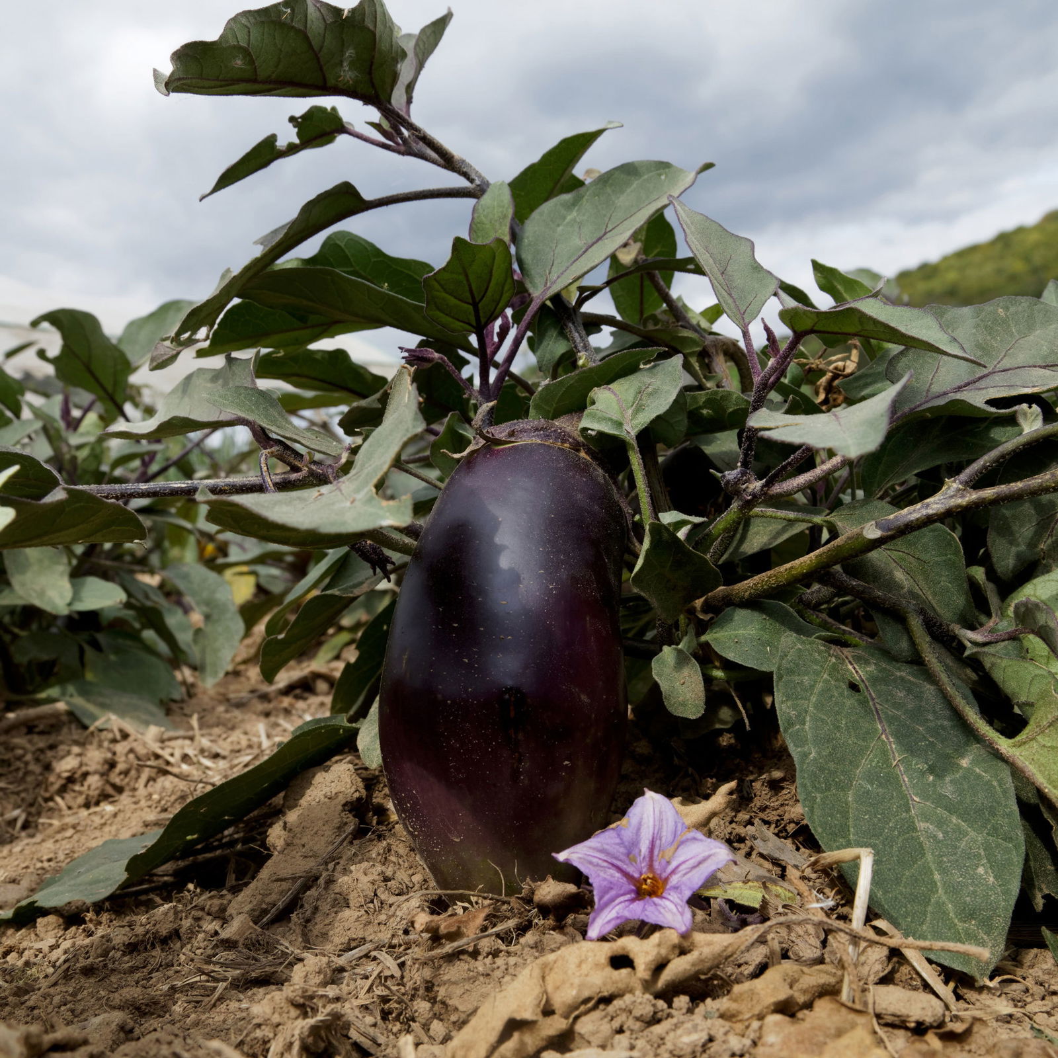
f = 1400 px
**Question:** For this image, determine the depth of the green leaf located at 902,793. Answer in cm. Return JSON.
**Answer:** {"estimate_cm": 50.1}

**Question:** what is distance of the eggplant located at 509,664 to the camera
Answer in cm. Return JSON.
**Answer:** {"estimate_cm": 49.2}

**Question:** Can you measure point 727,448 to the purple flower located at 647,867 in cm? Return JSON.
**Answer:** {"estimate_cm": 21.3}

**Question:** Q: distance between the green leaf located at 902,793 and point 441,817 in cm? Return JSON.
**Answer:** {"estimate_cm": 16.6}

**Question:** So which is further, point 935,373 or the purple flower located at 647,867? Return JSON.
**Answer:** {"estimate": "point 935,373"}

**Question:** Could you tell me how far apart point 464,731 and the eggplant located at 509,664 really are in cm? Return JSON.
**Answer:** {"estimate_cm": 2.9}

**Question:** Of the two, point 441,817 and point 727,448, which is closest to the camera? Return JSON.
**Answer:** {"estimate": "point 441,817"}

